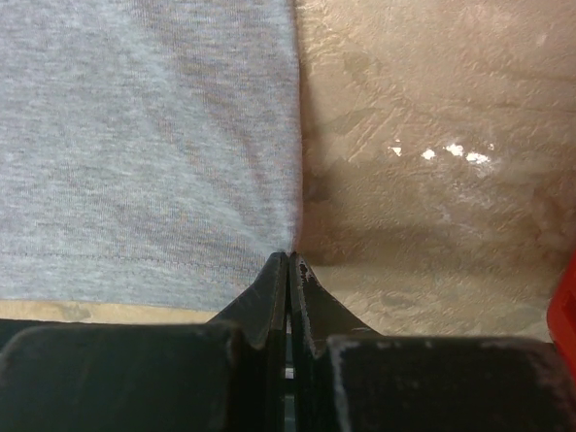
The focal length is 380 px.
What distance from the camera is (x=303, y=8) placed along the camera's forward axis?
13.9 cm

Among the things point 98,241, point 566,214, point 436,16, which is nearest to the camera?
point 436,16

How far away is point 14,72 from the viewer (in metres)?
0.154

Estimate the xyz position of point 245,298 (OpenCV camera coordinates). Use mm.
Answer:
(-11, 21, 97)

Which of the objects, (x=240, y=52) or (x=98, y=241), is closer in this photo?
(x=240, y=52)

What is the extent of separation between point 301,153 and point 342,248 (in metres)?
0.049

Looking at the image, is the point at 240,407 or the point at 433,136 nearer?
the point at 240,407

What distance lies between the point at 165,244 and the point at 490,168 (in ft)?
0.466

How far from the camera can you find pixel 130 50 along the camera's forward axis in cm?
14.6

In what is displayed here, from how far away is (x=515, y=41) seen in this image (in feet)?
0.438

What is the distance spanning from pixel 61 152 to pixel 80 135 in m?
0.013

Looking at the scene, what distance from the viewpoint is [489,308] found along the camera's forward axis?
0.583 feet

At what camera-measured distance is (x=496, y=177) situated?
6.03 inches

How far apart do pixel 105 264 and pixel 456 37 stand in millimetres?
176

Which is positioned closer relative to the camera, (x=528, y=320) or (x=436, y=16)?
(x=436, y=16)

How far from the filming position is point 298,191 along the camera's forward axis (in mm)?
160

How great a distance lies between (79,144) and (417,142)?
0.462 ft

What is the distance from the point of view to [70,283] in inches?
7.38

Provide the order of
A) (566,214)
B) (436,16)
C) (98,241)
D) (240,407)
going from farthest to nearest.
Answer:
(98,241) → (566,214) → (436,16) → (240,407)

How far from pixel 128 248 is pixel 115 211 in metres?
0.018

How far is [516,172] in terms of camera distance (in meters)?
0.151

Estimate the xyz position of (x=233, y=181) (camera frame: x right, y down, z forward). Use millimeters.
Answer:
(-23, -14, 159)

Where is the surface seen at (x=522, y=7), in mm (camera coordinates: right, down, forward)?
(81, -72, 129)
